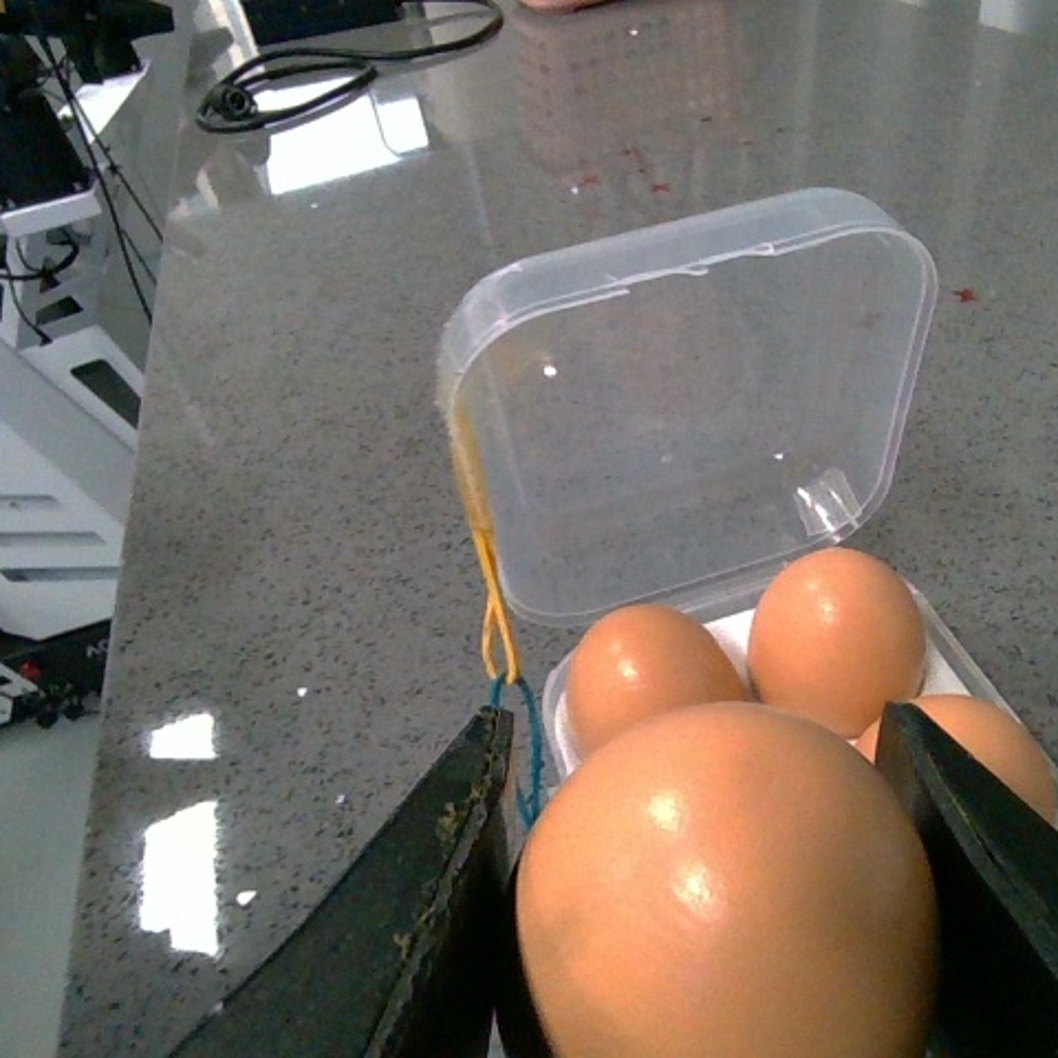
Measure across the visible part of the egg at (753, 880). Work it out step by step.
True span ≈ 3.7 cm
Opposite edges: (516, 880), (931, 880)
Span in pixels = 931 − 516 = 415 px
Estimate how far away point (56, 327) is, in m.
1.07
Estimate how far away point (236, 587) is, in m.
0.31
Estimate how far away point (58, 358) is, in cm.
109.2
